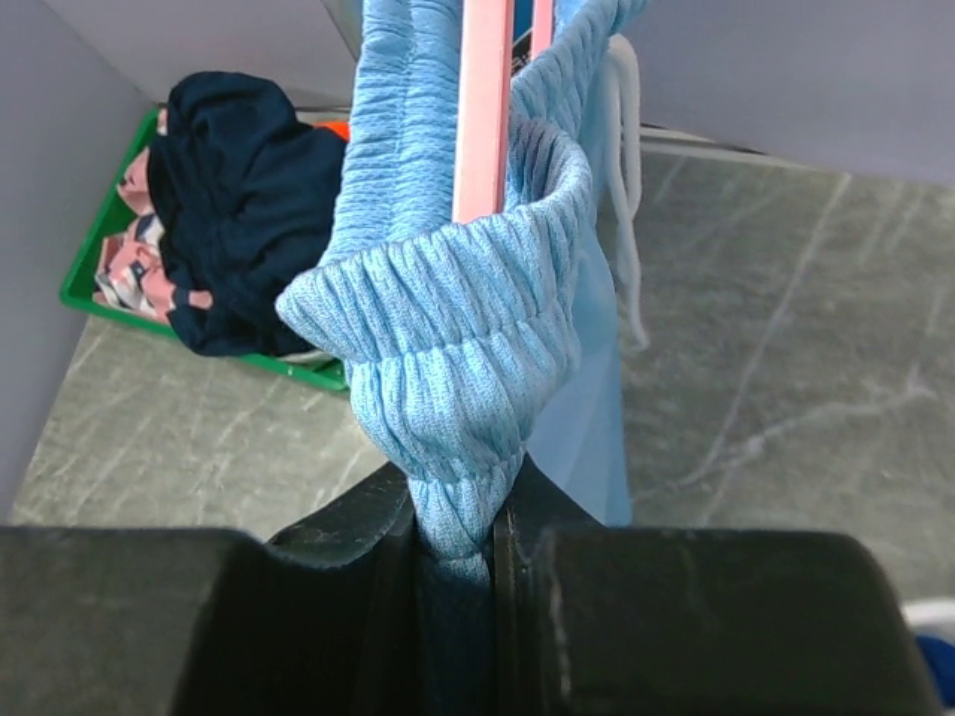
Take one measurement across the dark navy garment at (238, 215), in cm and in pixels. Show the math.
Actual size ≈ 27.4 cm
Edges: (219, 353), (257, 78)
Size in the image = √((257 − 219)² + (353 − 78)²) = 278 px
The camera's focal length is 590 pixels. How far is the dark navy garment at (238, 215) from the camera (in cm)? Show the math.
Distance = focal length × actual size ÷ size in the image = 590 × 27.4 ÷ 278 = 58.2 cm
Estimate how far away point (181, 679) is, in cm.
3.1
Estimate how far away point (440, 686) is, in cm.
9.1
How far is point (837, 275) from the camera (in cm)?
52.3
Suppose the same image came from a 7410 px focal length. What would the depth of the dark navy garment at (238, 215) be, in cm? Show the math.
Distance = focal length × actual size ÷ size in the image = 7410 × 27.4 ÷ 278 = 730.3 cm
